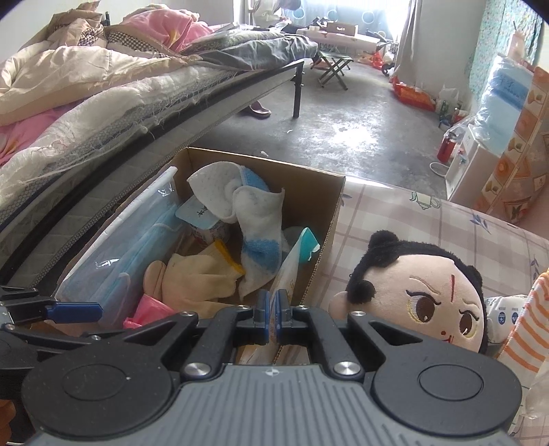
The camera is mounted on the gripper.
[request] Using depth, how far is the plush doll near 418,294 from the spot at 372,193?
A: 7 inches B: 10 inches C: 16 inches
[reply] B
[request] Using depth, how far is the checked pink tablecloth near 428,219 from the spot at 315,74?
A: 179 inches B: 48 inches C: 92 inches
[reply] C
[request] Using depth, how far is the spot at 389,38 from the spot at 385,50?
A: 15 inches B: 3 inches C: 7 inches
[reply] A
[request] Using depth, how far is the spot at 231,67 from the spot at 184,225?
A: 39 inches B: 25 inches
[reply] B
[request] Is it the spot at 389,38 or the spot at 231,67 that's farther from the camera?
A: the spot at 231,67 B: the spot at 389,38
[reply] B
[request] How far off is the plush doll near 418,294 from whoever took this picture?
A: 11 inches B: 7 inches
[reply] B
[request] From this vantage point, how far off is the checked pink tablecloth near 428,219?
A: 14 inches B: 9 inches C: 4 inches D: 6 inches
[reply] A
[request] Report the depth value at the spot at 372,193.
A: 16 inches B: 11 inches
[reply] A
